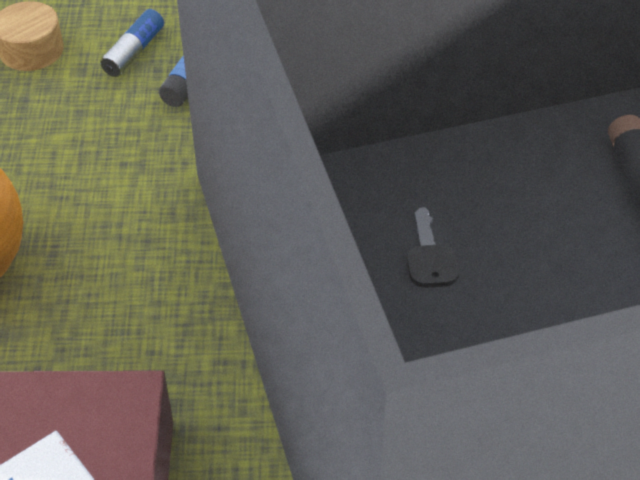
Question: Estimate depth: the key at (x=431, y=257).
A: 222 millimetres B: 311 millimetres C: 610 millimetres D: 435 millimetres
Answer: C: 610 millimetres

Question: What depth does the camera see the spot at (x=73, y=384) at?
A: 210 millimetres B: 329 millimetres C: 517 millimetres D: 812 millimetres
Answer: C: 517 millimetres

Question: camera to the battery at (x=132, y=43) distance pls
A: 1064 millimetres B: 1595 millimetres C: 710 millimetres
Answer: C: 710 millimetres

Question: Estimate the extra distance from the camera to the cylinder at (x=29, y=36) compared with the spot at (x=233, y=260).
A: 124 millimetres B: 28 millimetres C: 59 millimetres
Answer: A: 124 millimetres

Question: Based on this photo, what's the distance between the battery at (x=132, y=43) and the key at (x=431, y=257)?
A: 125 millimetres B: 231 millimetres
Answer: B: 231 millimetres

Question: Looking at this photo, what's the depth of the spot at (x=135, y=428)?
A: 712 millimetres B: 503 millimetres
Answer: B: 503 millimetres

